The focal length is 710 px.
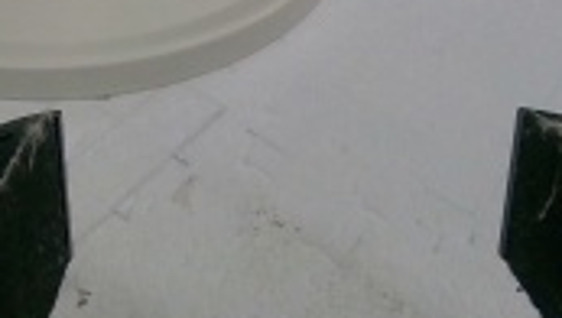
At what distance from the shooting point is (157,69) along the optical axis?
20.4cm

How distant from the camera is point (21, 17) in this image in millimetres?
206

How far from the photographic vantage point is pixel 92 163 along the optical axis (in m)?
0.187

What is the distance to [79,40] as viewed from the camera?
0.202m

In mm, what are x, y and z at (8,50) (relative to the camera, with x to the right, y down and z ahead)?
(-79, -31, 196)

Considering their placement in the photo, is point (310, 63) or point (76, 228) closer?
point (76, 228)

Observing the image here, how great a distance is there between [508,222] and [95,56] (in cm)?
13.0

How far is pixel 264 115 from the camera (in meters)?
0.206

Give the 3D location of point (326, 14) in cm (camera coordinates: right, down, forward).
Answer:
(1.5, -4.9, 24.1)

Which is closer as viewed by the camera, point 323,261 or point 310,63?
point 323,261

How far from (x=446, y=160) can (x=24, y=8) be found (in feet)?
0.438

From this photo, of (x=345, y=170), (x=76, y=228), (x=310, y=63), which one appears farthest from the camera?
(x=310, y=63)

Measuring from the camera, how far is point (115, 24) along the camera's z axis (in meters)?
0.208

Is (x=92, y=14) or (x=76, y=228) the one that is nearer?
(x=76, y=228)

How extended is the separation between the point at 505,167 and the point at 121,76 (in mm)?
111

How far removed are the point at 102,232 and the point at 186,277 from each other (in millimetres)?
25

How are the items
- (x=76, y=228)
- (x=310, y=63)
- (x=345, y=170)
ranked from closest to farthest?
(x=76, y=228) < (x=345, y=170) < (x=310, y=63)

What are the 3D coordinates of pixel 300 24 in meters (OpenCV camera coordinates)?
(0.006, -0.045, 0.236)

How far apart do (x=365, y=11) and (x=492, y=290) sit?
0.109m

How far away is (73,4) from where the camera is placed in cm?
21.3

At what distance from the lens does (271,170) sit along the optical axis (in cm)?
19.2

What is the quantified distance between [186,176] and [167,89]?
3.4 cm

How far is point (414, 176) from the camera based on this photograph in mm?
197
